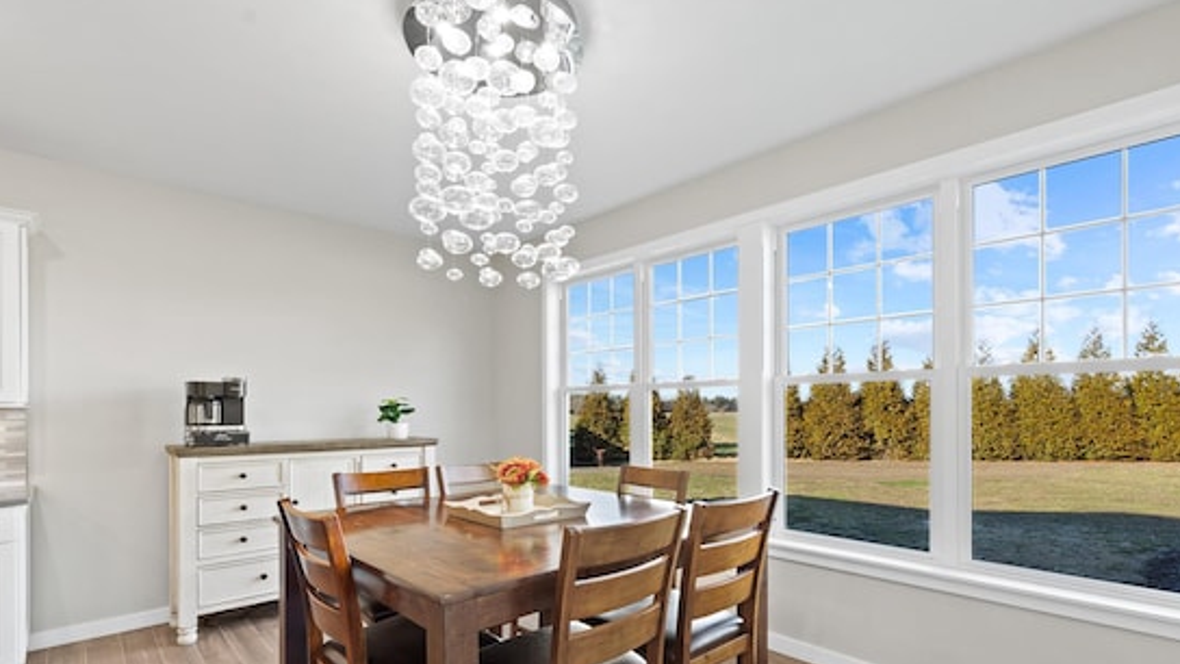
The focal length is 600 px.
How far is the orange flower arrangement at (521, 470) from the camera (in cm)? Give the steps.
Endpoints: (495, 474), (546, 472)
True span ≈ 19.4 cm
Span in the image = √((546 − 495)² + (474 − 472)²) = 51 px
Depth = focal length × true span ÷ span in the image = 600 × 19.4 ÷ 51 = 228.2 cm
